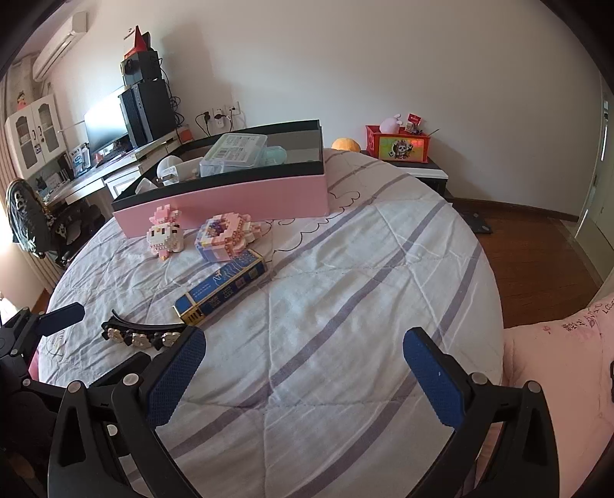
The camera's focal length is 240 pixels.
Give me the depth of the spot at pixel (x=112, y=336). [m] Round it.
0.14

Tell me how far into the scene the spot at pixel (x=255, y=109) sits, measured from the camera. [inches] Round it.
46

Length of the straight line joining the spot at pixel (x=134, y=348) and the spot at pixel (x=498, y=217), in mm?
2075

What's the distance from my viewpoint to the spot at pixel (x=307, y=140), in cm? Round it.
39

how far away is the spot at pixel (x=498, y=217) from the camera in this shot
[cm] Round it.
134

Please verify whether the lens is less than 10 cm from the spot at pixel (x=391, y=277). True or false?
False

